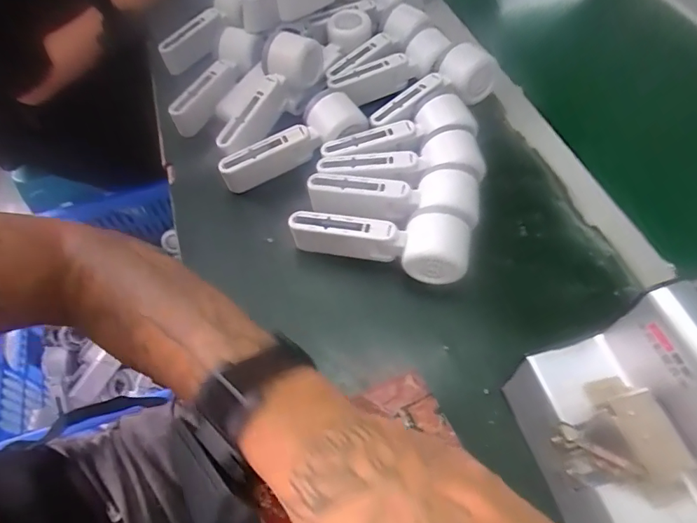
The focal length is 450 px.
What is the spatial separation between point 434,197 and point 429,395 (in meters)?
0.190

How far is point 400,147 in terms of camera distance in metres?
0.469

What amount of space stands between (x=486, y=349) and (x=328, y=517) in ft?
0.772

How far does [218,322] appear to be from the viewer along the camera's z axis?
26.9 centimetres

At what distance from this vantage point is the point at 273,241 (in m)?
0.461

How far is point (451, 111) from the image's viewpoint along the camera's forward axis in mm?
489

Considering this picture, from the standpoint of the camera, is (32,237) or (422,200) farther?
(422,200)

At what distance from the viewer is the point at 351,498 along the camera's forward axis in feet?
0.655

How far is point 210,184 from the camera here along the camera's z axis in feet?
1.611

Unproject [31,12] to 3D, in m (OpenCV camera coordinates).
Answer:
(-0.417, -0.328, 0.584)

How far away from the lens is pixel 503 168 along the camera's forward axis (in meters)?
0.482

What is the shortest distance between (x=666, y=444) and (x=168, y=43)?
62.8 centimetres

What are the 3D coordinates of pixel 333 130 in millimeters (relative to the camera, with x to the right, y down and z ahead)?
(-16, -138, 474)

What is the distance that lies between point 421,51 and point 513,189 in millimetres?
200

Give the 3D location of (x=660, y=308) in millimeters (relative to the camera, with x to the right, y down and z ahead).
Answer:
(176, 26, 260)

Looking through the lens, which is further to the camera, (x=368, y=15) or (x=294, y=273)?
(x=368, y=15)

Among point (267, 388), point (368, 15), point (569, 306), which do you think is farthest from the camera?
point (368, 15)

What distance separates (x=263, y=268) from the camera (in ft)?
1.505

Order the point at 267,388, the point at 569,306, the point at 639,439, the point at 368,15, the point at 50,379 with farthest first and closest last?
the point at 50,379 → the point at 368,15 → the point at 569,306 → the point at 639,439 → the point at 267,388

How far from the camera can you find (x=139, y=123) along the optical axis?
2.467ft

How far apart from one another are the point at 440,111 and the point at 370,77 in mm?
93

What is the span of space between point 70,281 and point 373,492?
228 millimetres
